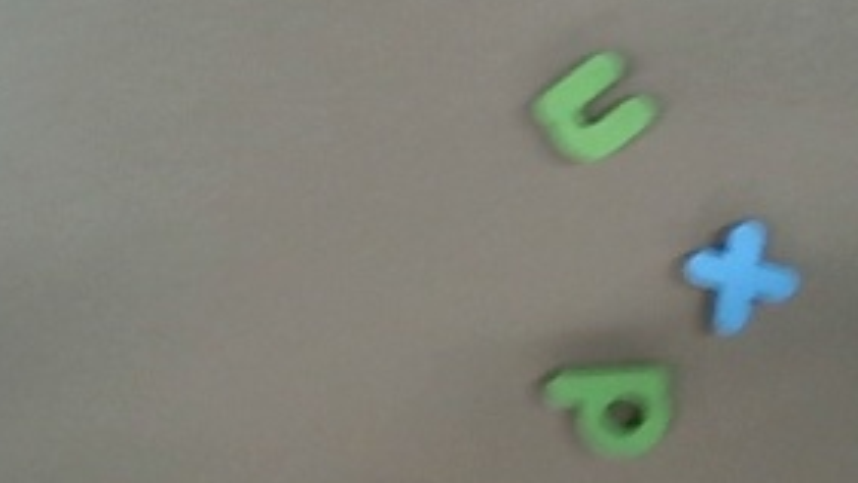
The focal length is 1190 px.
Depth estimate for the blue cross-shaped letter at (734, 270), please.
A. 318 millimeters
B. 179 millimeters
A
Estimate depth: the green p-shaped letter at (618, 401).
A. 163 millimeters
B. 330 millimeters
B
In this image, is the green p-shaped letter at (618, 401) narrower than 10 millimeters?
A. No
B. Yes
A
